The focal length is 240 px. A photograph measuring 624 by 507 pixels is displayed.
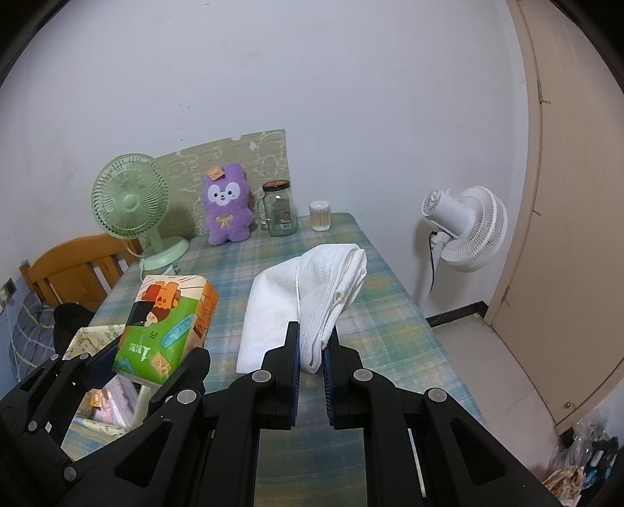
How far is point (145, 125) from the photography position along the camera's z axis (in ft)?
1.636

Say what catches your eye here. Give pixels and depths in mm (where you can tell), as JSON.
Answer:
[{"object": "white floor fan", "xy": [468, 230], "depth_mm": 608}, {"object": "wooden chair", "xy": [74, 268]}, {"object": "green desk fan", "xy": [132, 206], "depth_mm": 436}, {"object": "door", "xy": [573, 194]}, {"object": "table", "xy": [390, 312], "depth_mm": 372}, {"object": "glass jar", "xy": [279, 210]}]

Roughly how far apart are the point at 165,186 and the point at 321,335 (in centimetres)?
57.4

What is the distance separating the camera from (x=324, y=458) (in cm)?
19.6

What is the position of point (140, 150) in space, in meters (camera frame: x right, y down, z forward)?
(-0.523, -0.364, 0.538)

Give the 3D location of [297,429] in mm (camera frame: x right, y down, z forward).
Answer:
(-14, 184, 230)

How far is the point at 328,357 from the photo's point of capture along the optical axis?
94 millimetres

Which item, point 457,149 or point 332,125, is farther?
point 457,149

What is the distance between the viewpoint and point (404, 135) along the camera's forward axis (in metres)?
0.638

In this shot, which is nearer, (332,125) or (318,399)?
(318,399)

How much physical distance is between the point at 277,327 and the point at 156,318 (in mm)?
74

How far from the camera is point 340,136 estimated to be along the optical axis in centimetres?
62.8

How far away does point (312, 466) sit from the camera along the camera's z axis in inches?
7.48

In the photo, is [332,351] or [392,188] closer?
[332,351]

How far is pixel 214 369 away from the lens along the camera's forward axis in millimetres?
306

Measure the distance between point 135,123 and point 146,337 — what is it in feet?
2.465

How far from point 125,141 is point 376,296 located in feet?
2.725

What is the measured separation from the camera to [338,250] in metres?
0.120
